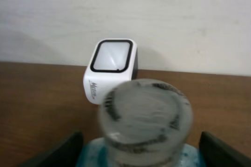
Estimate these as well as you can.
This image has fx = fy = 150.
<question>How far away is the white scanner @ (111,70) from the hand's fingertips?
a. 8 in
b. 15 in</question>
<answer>a. 8 in</answer>
